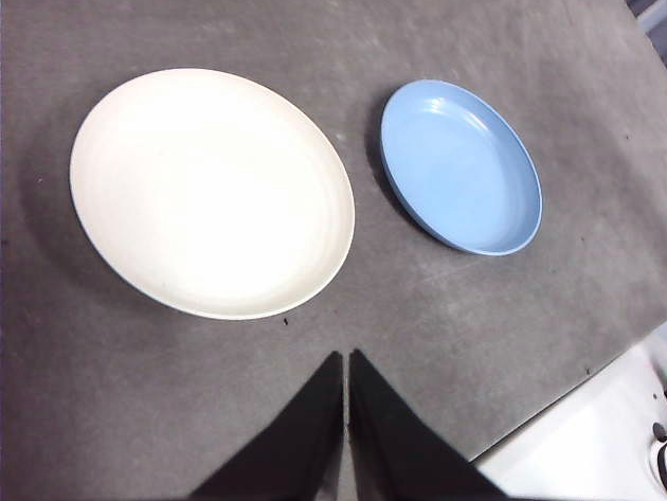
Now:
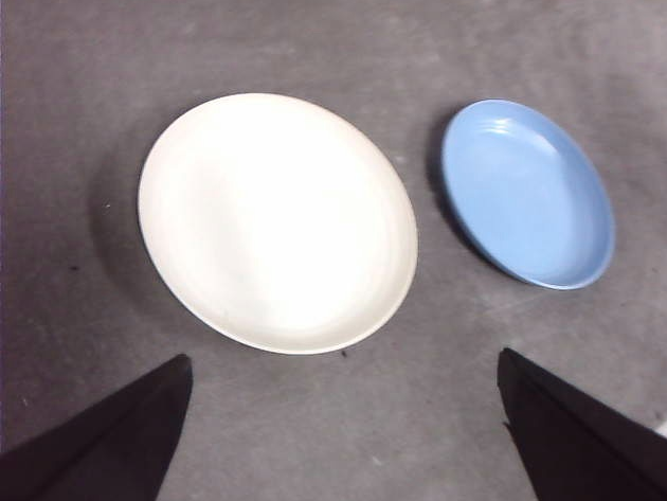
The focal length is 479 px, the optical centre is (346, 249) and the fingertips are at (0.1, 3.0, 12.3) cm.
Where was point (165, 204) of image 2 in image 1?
[99, 178]
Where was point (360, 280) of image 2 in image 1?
[299, 251]
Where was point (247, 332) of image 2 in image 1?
[186, 301]
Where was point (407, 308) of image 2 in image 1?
[347, 277]
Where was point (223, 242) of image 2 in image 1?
[161, 215]
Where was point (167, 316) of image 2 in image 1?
[104, 287]
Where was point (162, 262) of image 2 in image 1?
[97, 235]
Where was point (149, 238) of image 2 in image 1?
[83, 212]
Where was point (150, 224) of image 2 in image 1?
[83, 198]
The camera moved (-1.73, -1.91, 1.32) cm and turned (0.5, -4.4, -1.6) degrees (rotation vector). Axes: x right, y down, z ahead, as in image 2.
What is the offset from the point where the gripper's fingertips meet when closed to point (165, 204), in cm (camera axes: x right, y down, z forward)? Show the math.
In image 1: (99, 178)
Lens distortion: small
With the camera's turn undone = (99, 178) rotated by (-0.5, 4.4, 1.6) degrees = (146, 179)
Parallax in y = 179 - 204 = -25 px
Pixels from centre = 179 - 249 = -70 px
Depth = (focal length * move down - pixels from centre * move ahead) / parallax = (479 * (-1.91) - (-70) * 1.32) / (-25) = (-914.89 - (-92.4)) / (-25) = -822.49 / (-25) = 32.9 cm
Right of the camera ≈ -12.3 cm
Down from the camera ≈ -3.0 cm
Offset = (right, down, depth) - fingertips = (-12.3, -3.0, 32.9) - (0.1, 3.0, 12.3) = (-12.4, -6.0, 20.6) cm
Between the fingers? no
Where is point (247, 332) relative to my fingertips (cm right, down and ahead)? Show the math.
In image 1: (186, 301)
Lens distortion: small
With the camera's turn undone = (186, 301) rotated by (-0.5, 4.4, 1.6) degrees = (224, 300)
Parallax in y = 300 - 332 = -32 px
Pixels from centre = 300 - 249 = 51 px
Depth = (focal length * move down - pixels from centre * move ahead) / parallax = (479 * (-1.91) - 51 * 1.32) / (-32) = (-914.89 - 67.32) / (-32) = -982.21 / (-32) = 30.7 cm
Right of the camera = (x - centre x) * depth / focal length = (247 - 346) * 30.7 / 479 = -6.3 cm
Down from the camera = (y - centre y) * depth / focal length = (332 - 249) * 30.7 / 479 = 5.3 cm
Offset = (right, down, depth) - fingertips = (-6.3, 5.3, 30.7) - (0.1, 3.0, 12.3) = (-6.4, 2.3, 18.4) cm
Between the fingers? no
